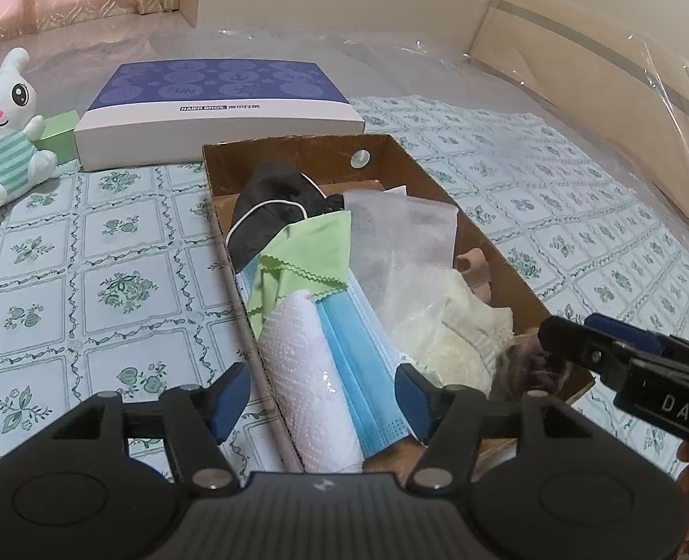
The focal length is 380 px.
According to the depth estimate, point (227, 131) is 39.4 cm from the camera.
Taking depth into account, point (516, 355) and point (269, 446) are 17.1 cm apart.
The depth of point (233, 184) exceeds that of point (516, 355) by 14.2 cm.
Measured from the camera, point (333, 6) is 108.3 cm away.
